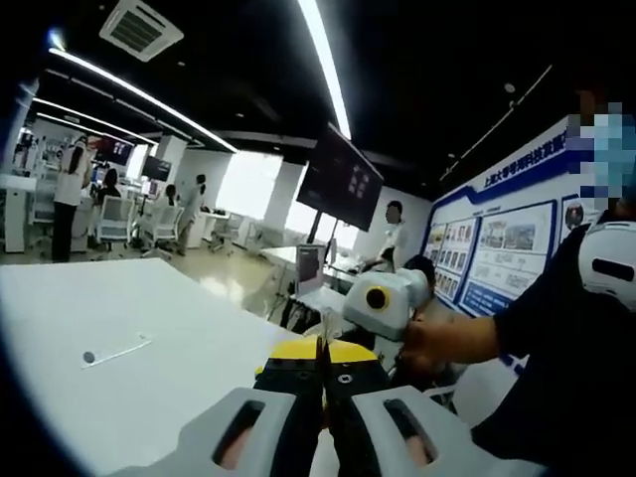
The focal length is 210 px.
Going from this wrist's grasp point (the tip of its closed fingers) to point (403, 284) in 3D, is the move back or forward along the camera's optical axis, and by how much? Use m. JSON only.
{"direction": "forward", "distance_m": 0.083}

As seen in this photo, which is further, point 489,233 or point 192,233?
point 192,233

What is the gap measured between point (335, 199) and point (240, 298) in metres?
2.162

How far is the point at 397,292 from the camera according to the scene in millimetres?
199

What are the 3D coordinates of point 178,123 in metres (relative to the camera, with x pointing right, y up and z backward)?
(-3.785, 3.039, -3.947)

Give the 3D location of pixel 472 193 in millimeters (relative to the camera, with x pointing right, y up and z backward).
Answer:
(2105, 646, -2357)

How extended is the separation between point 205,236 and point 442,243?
475.3 centimetres

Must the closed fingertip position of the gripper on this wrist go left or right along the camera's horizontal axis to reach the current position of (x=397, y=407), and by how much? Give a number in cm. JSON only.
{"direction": "right", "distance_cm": 2.6}

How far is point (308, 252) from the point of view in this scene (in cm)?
100.9

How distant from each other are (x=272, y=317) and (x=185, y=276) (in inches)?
61.34

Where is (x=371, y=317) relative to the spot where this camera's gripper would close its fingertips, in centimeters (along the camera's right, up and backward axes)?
(5.4, -3.2, -8.3)

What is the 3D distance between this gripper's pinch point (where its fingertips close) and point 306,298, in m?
0.848

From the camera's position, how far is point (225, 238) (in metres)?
4.255

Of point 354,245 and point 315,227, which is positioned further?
point 354,245

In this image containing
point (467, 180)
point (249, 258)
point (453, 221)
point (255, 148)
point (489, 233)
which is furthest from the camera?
point (255, 148)

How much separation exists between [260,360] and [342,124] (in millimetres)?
2663

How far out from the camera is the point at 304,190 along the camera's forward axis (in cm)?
76.7

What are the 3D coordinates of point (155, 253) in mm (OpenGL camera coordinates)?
(-2546, -222, -2469)

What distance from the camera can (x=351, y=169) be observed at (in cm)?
92.4

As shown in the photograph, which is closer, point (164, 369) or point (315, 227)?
point (164, 369)

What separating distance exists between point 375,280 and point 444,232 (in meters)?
3.569

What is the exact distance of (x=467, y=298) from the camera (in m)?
1.805

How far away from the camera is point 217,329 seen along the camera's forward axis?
0.623 metres

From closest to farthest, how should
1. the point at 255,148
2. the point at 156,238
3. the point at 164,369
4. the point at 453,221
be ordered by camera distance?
1. the point at 164,369
2. the point at 156,238
3. the point at 453,221
4. the point at 255,148

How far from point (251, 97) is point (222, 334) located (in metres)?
3.455

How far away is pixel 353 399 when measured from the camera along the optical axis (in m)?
0.050

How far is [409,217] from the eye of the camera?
4.527 m
